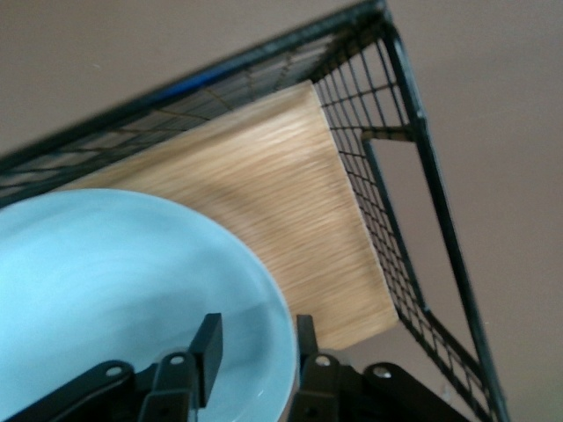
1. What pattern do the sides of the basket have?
The sides have a grid pattern made of crossing wires.
2. How much should the hand move up or down, in its own frame, to line up with the plate @ x=131, y=280?
That's 2.1 cm up, gripper frame.
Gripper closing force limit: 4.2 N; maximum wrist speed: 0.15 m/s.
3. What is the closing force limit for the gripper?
The gripper's closing force limit is 4.2 N.
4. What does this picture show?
A light blue plate is seen close up in front of a dark wire basket with a wooden board in it, with black gripper fingers at the bottom edge.
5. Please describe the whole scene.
A dark metal wire basket with a cut-out handle opening sits against a plain brownish background, and a light wood-grained board is inside it. A round, light blue plate covers much of the left side of the view. Two black gripper fingers reach in from the bottom edge.
